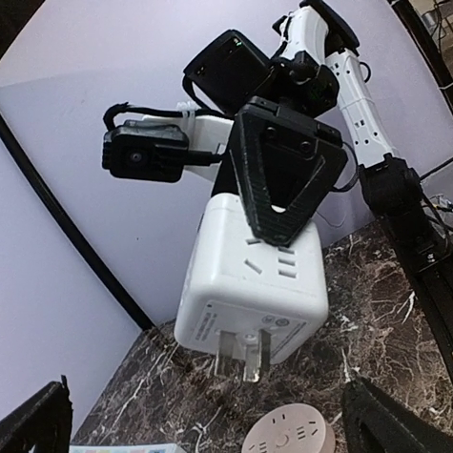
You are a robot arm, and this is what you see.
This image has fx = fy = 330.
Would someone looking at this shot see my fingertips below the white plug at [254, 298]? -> yes
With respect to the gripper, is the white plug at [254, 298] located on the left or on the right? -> right
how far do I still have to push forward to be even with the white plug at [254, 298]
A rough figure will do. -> 3 centimetres
